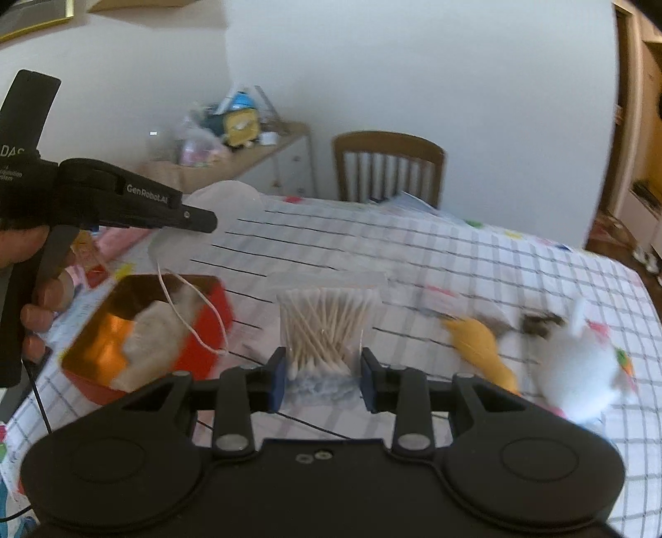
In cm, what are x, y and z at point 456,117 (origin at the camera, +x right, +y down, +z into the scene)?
(49.5, -61.8, 96.0)

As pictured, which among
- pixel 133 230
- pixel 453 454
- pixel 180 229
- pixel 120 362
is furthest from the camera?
pixel 133 230

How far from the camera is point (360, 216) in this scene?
1.912 ft

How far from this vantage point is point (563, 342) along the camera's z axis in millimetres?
232

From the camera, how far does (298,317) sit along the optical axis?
153 mm

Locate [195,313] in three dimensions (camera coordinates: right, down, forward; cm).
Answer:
(-15.4, 3.6, 34.4)

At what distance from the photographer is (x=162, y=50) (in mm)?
743

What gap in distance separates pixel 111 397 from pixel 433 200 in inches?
42.53

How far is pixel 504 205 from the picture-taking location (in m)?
1.092

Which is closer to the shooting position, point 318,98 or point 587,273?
point 587,273

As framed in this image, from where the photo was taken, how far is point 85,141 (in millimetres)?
615

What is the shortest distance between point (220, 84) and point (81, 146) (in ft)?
2.298

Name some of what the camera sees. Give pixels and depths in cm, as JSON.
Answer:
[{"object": "white plush toy", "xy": [579, 364], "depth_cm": 20.4}]

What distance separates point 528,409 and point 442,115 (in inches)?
46.98

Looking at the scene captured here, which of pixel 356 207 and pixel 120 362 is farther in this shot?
pixel 356 207

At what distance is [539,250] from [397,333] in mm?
338

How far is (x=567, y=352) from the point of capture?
22.1cm

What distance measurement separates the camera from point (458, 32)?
745mm
